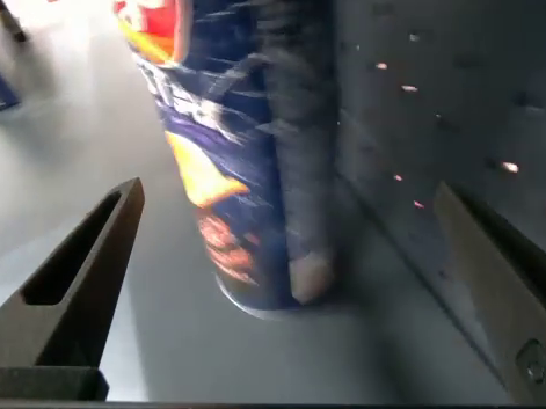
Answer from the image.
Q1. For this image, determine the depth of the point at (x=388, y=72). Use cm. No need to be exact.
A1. 18 centimeters

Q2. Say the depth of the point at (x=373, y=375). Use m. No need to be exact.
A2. 0.19 meters

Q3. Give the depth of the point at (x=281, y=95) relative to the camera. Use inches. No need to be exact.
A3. 4 inches

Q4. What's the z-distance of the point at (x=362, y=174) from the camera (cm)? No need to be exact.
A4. 25 centimeters

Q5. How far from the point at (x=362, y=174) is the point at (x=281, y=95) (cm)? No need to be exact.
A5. 16 centimeters

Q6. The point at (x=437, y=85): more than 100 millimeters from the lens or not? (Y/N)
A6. Y

